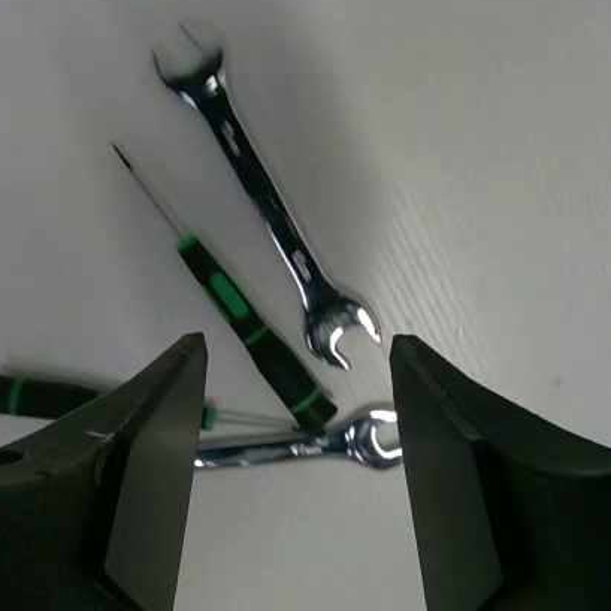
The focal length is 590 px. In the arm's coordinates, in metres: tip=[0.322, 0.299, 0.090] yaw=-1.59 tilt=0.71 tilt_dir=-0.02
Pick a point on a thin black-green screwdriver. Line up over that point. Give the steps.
Thin black-green screwdriver: at (283, 368)
Spot straight below the gripper: (299, 279)
Error right in the picture ≈ -0.006 m
Error up in the picture ≈ -0.035 m
Picture right, in the arm's axes = (cos(yaw), sin(yaw)) = (cos(-1.59), sin(-1.59)) = (-0.019, -1.000)
Picture up, in the arm's axes = (-sin(yaw), cos(yaw)) = (1.000, -0.019)
Move = error right × picture right + error up × picture up = -0.006 × (-0.019, -1.000) + (-0.035) × (1.000, -0.019) = (-0.035, 0.007) m
New position = tip + move = (0.322, 0.299) + (-0.035, 0.007) = (0.287, 0.306) m
Distance to move = √((-0.035)² + 0.007²) = 0.036 m
Already lined up (within 0.02 m)? 0.036 ≥ 0.02, so no
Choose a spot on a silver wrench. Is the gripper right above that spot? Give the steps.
Silver wrench: at (188, 66)
Spot straight below the gripper: (299, 279)
Error right in the picture ≈ -0.043 m
Error up in the picture ≈ 0.089 m
Picture right, in the arm's axes = (cos(yaw), sin(yaw)) = (cos(-1.59), sin(-1.59)) = (-0.019, -1.000)
Picture up, in the arm's axes = (-sin(yaw), cos(yaw)) = (1.000, -0.019)
Move = error right × picture right + error up × picture up = -0.043 × (-0.019, -1.000) + 0.089 × (1.000, -0.019) = (0.090, 0.041) m
New position = tip + move = (0.322, 0.299) + (0.090, 0.041) = (0.412, 0.340) m
Distance to move = √(0.090² + 0.041²) = 0.099 m
Lined up (within 0.02 m)? 0.099 ≥ 0.02, so no
